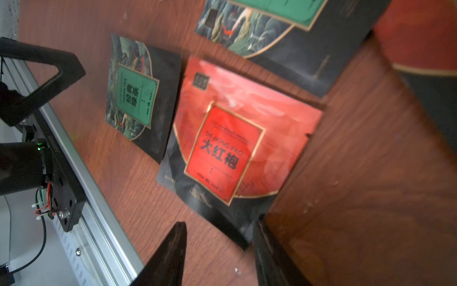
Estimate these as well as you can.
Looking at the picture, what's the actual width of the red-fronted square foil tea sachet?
Approximately 8.1 centimetres.
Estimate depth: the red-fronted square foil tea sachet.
Approximately 9.4 centimetres.
